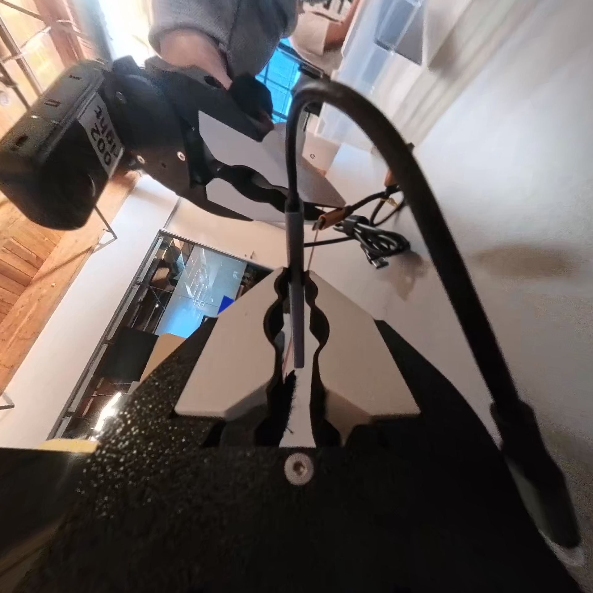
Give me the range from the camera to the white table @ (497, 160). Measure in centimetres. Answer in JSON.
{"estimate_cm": 16.7}
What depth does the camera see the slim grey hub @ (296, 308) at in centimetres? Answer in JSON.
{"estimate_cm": 15.2}
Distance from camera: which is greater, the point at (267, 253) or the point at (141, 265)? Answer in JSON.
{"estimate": "point at (267, 253)"}
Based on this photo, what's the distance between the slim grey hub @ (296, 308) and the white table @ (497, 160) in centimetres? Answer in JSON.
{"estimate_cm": 16.8}
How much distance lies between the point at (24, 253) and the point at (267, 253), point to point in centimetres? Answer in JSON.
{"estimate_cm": 317.6}
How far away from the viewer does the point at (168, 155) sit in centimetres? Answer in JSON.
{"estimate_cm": 17.1}
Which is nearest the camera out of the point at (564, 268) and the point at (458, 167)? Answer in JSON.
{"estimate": "point at (564, 268)"}
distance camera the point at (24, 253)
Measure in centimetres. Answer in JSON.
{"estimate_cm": 300.7}
